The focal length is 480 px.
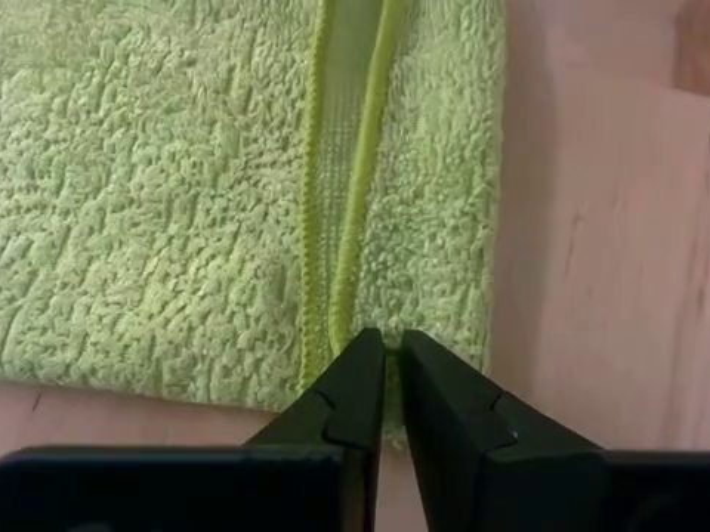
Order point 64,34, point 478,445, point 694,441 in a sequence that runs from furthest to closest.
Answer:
point 64,34, point 694,441, point 478,445

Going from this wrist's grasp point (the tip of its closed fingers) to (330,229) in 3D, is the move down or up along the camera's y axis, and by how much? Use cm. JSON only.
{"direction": "up", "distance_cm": 2.9}

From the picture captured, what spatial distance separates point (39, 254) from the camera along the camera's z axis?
114 mm

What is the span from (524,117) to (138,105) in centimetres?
9.8

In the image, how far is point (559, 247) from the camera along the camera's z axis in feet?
0.366

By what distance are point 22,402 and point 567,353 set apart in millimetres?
125

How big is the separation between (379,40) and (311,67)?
1.9 cm

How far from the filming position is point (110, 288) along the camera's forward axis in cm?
11.2

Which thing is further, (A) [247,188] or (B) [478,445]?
(A) [247,188]

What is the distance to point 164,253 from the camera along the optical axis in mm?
114

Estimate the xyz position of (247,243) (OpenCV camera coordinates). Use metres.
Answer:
(-0.025, -0.005, 0.114)

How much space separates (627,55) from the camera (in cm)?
12.3

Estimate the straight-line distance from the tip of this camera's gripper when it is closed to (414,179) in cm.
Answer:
4.1

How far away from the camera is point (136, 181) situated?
11.8 centimetres

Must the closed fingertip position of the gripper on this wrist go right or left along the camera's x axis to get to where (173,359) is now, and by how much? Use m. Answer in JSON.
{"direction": "left", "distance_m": 0.051}

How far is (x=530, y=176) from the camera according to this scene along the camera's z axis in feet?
0.381

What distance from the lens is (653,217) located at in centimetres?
11.3

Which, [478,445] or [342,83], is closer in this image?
[478,445]

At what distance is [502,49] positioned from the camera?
118 millimetres

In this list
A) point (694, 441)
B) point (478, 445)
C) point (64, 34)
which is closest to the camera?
point (478, 445)

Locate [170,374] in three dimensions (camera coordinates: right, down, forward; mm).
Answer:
(-41, 24, 107)

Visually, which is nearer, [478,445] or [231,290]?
[478,445]

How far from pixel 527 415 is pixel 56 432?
103 millimetres

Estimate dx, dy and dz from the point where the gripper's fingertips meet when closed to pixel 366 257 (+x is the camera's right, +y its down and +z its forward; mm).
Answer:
(-8, -22, 1)

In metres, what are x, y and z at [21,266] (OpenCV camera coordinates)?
(-0.080, 0.000, 0.114)

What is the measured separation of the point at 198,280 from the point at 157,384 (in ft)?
0.083

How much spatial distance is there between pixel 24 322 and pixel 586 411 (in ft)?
0.421
